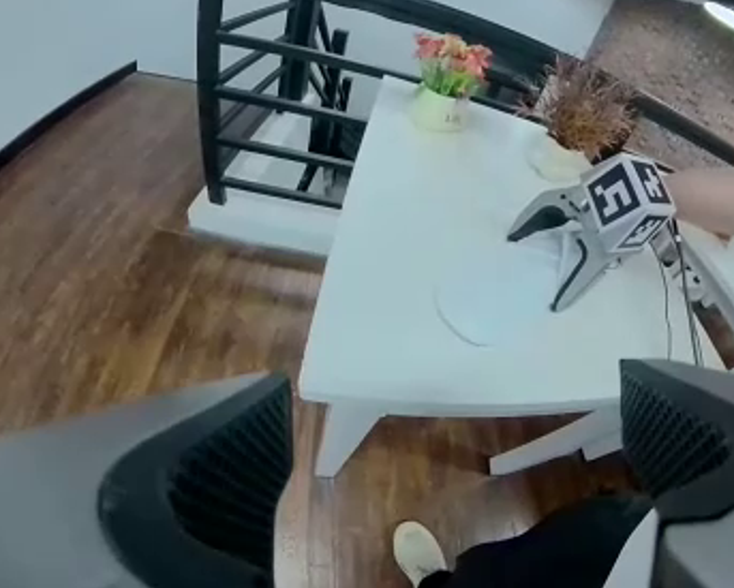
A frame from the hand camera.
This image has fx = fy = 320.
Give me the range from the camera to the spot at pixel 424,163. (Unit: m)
About 0.523 metres.
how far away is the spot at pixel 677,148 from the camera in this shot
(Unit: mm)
About 2798 millimetres.
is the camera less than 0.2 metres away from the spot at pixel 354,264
No.
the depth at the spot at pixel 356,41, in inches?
About 148.1 inches.
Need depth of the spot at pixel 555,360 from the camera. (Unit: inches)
About 13.0 inches.
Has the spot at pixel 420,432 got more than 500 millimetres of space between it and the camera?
Yes.
